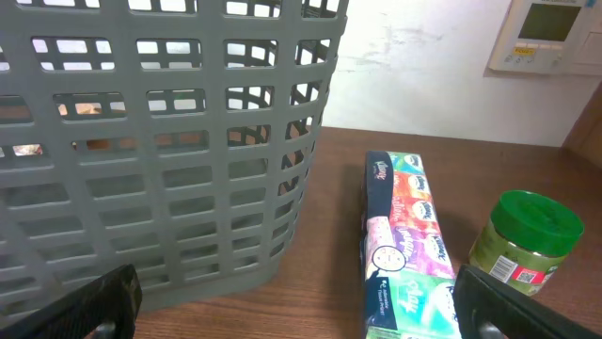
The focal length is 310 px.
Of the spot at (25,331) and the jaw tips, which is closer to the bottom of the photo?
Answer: the spot at (25,331)
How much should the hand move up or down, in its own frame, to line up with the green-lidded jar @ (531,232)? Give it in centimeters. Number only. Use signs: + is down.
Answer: 8.6
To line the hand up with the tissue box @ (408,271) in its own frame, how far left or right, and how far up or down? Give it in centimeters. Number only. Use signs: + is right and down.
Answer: (8.6, 10.2)
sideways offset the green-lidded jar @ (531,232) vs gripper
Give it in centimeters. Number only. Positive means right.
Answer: 19.9
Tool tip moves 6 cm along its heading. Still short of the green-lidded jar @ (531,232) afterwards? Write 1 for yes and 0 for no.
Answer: 1
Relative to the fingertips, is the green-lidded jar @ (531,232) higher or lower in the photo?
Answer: higher
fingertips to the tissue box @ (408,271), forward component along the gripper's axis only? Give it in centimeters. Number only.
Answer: 11.3
